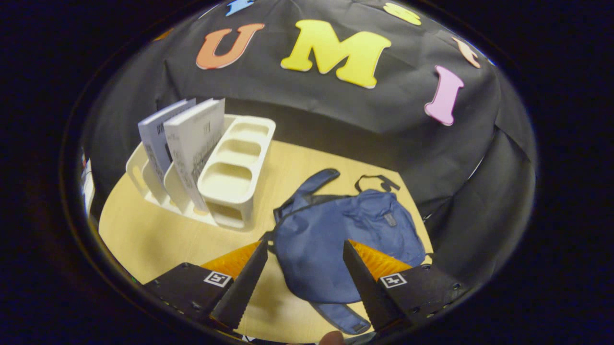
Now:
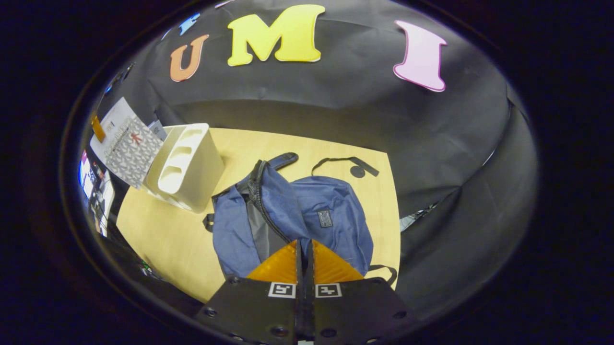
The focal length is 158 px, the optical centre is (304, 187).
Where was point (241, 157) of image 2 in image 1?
[281, 169]
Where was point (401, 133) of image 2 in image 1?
[415, 156]
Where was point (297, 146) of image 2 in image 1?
[333, 163]
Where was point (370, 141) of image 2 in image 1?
[387, 162]
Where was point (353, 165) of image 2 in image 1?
[381, 181]
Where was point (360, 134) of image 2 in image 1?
[384, 156]
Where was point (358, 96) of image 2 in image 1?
[394, 124]
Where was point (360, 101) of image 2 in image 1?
[394, 128]
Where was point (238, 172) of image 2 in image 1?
[287, 184]
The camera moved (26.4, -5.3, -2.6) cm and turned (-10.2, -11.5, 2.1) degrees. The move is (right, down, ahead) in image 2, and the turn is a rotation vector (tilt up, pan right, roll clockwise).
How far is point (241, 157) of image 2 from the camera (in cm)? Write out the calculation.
Match in image 1: (281, 169)
Lens distortion: too large to triangulate
Depth ≈ 56.1 cm
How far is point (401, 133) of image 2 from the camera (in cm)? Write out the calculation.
Match in image 1: (415, 156)
Lens distortion: too large to triangulate
Depth ≈ 47.0 cm
